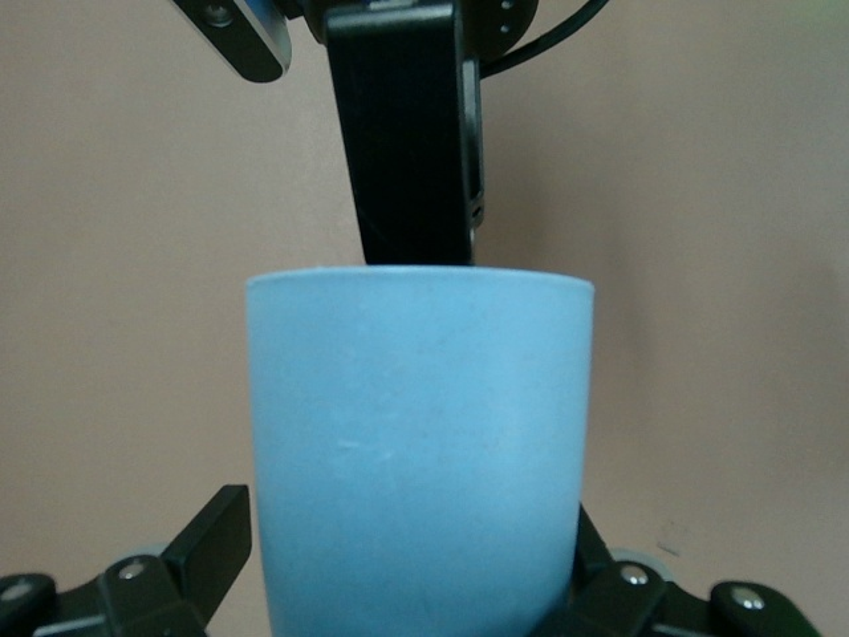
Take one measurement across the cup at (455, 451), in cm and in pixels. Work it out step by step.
Actual span ~ 7.0 cm
Opposite edges: (255, 451), (583, 451)
Apparent span = 583 - 255 = 328 px
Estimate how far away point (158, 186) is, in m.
0.441
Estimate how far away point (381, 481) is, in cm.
9.2
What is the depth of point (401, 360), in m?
0.089
